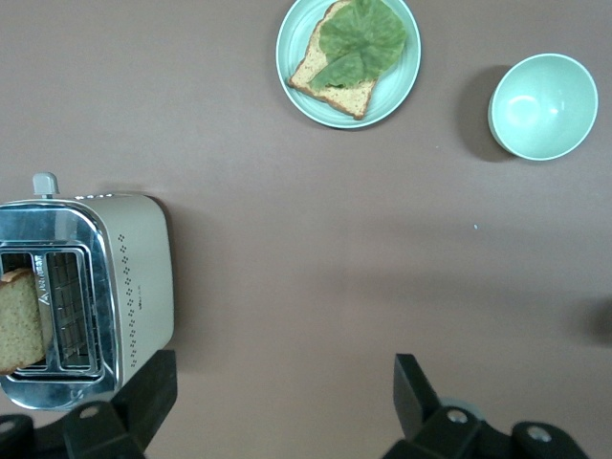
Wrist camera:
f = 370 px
horizontal and vertical end effector correction for the toaster	Left: 22.5 cm; up: 2.4 cm
depth at the toaster	40.2 cm
